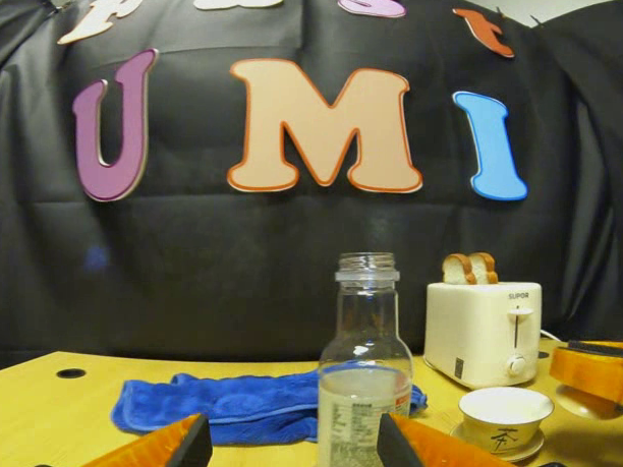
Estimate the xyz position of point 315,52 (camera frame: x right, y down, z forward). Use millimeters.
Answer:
(15, -477, 642)

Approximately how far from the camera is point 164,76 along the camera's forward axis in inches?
23.37

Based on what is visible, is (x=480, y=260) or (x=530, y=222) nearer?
(x=480, y=260)

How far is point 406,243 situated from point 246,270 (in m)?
0.314

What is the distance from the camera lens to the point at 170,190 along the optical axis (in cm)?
57.3

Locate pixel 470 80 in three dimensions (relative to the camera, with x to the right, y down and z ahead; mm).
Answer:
(417, -472, 699)

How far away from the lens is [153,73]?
59.3cm

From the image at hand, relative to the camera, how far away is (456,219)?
643 mm

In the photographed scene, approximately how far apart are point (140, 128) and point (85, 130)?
0.206 meters

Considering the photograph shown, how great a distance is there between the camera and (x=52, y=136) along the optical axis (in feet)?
1.800

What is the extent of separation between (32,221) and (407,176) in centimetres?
81.4

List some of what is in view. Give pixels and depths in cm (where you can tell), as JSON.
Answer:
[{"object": "clear water bottle", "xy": [364, 386]}, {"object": "blue cloth", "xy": [234, 404], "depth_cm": 31.5}, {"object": "white teacup", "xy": [506, 414]}]

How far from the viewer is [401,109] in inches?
25.50

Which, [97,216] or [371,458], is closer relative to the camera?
[371,458]

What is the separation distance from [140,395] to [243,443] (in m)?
0.154

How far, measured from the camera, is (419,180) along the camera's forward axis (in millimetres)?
638

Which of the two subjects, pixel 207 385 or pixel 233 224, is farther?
pixel 233 224

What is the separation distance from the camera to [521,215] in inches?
26.29
